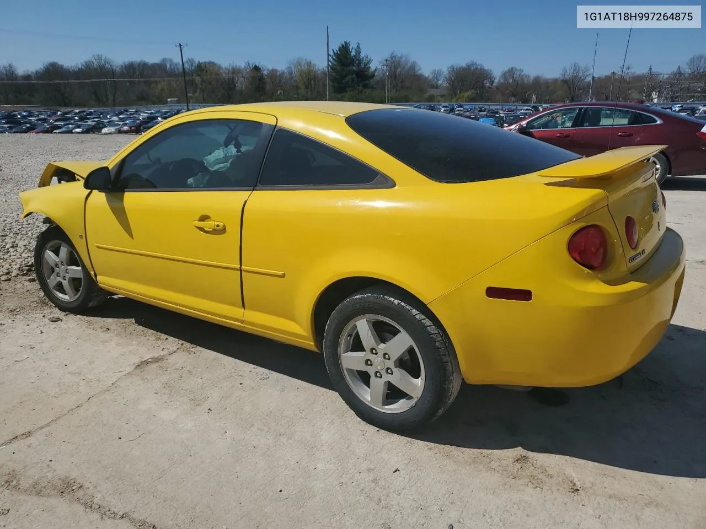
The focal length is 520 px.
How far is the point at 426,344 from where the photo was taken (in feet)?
7.54

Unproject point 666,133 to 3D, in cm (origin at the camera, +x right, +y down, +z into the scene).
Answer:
(514, -215, 854)

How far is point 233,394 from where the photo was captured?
2.96m

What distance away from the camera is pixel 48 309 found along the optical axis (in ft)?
13.8

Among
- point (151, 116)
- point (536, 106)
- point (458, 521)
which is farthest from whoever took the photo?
point (151, 116)

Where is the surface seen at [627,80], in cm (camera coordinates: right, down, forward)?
(654, -439, 1239)

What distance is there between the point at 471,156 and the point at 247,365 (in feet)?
6.12

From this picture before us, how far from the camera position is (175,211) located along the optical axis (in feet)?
10.1

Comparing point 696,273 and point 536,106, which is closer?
point 696,273

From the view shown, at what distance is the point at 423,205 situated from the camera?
2.26m

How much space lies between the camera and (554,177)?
2.20 m

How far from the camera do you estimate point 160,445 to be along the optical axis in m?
2.52

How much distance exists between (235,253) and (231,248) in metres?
0.04

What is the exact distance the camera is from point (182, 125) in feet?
11.0

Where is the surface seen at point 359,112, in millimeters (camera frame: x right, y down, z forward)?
(39, -864, 2961)

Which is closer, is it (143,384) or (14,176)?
(143,384)

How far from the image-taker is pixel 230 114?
123 inches

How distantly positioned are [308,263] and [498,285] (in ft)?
3.11

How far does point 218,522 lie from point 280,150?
5.94 feet

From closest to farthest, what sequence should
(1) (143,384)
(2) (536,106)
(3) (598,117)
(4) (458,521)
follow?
(4) (458,521), (1) (143,384), (3) (598,117), (2) (536,106)

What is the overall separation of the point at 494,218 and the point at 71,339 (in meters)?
3.10

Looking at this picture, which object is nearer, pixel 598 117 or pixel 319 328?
pixel 319 328

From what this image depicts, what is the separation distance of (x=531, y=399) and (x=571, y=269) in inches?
43.0
